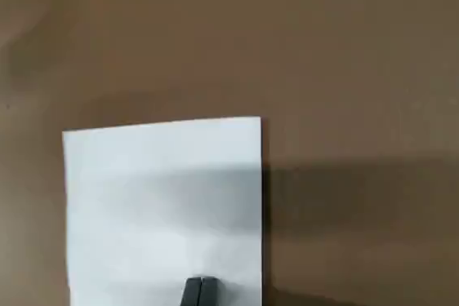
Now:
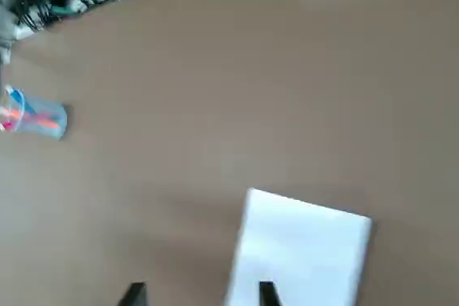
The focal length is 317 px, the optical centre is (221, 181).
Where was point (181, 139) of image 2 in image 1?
[11, 97]
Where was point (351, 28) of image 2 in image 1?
out of view
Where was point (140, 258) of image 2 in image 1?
[5, 295]
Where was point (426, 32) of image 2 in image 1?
out of view
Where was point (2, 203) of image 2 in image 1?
out of view
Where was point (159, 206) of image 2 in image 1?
[8, 209]
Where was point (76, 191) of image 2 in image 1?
out of view
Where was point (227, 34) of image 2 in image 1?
out of view
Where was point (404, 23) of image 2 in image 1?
out of view
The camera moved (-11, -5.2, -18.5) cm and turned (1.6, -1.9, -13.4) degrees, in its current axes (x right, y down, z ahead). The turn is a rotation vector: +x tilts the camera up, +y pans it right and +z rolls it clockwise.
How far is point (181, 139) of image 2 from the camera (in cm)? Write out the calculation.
Same point in image 1: (11, 97)
Lens distortion: small
Without the rotation = (11, 97) rotated by (-1.6, 1.9, 13.4) degrees = (51, 64)
Disparity in x = 51 − 181 = -130 px
Pixels from centre = 51 − 221 = -170 px
Depth = (focal length × move right − pixels from centre × move ahead) / disparity = (317 × (-11) − (-170) × (-18.5)) / (-130) = (-3487 − 3145) / (-130) = -6632 / (-130) = 51.0 cm
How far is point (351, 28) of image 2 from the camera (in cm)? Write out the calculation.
Same point in image 1: out of view, so can't triangulate
Depth ≈ 36.0 cm
